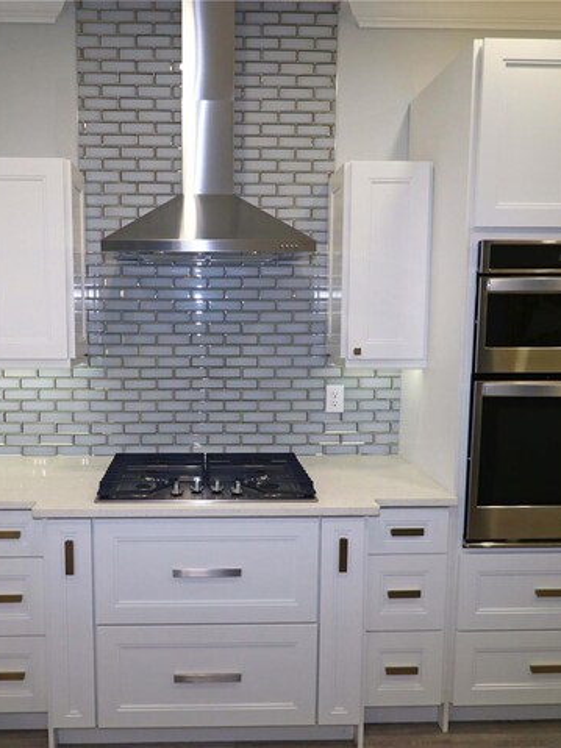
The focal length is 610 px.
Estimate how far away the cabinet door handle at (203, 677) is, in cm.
225.8
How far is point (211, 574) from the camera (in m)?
2.232
